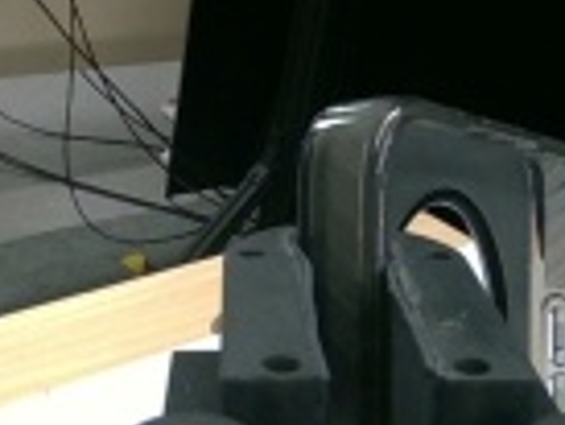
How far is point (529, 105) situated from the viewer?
4.299 ft

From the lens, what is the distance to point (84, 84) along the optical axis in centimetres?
208.1

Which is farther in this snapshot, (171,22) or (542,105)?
(171,22)

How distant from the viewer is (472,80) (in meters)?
1.374

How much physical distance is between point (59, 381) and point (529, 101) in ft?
3.224

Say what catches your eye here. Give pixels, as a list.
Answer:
- case (451, 212)

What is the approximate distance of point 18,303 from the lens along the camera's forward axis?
1.653 meters

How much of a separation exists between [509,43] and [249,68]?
46.7 cm

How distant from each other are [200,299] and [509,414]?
1.688 feet

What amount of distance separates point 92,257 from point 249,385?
70.55 inches

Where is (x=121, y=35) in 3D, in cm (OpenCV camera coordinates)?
(-32.7, -35.8, 182.4)

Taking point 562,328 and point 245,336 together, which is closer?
point 245,336

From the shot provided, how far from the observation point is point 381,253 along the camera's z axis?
0.104m

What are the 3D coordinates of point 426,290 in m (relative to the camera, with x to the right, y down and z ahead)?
(0.015, 0.008, 0.095)

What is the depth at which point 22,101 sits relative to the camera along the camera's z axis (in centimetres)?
225.8

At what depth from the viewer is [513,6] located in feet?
4.278

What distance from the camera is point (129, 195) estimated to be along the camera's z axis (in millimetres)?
2054

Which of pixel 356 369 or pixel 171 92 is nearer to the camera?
pixel 356 369
